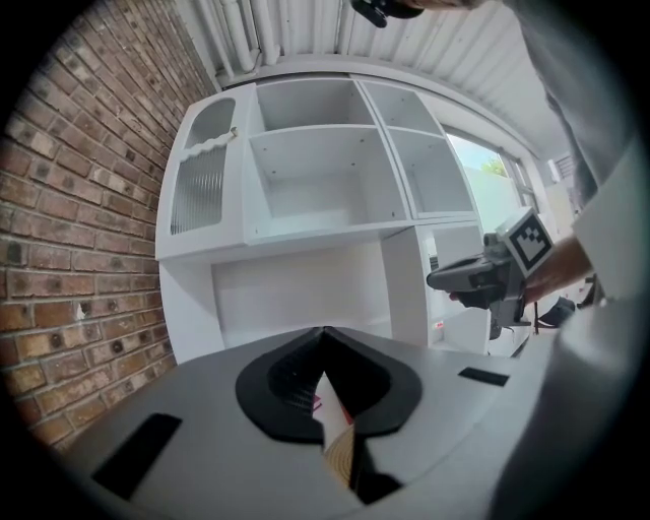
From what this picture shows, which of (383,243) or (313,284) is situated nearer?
(383,243)

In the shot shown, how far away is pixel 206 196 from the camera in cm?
32.0

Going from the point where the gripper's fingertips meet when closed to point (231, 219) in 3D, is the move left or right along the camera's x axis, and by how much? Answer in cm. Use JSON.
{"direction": "left", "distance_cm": 21.7}

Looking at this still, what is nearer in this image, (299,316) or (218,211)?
(218,211)

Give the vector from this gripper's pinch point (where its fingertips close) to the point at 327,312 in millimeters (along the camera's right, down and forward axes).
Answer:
(7, 183, 523)

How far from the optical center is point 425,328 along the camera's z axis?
0.339 meters

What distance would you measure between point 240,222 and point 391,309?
0.565 m

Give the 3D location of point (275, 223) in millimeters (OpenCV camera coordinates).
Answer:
(-190, -131, 579)

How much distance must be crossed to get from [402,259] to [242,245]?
1.412 feet

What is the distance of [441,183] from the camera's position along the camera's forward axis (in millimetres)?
477

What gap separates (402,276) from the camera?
1.430ft

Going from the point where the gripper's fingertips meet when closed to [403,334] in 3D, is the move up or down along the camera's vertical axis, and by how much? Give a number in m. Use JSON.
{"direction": "down", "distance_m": 0.209}

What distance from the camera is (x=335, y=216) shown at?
23.48 inches

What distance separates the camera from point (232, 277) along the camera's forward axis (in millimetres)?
621

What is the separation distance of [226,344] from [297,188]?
778 millimetres

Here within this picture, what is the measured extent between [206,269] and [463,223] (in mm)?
887

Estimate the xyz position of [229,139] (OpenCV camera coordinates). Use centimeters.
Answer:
(-26.6, -33.0, 32.6)

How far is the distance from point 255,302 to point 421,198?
0.879 metres

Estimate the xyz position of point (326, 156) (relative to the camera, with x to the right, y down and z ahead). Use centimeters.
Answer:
(0.9, -36.4, 49.8)

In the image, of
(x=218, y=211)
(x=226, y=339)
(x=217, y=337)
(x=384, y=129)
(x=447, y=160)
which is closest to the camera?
(x=218, y=211)

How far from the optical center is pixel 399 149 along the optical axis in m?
0.472

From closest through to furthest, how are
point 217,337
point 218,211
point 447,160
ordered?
point 218,211, point 447,160, point 217,337

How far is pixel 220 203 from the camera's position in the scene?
316 mm

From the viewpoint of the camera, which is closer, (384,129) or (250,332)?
(384,129)

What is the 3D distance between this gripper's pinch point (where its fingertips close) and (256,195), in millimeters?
430

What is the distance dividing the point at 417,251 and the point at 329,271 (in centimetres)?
37.1

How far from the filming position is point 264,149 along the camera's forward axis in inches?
16.06
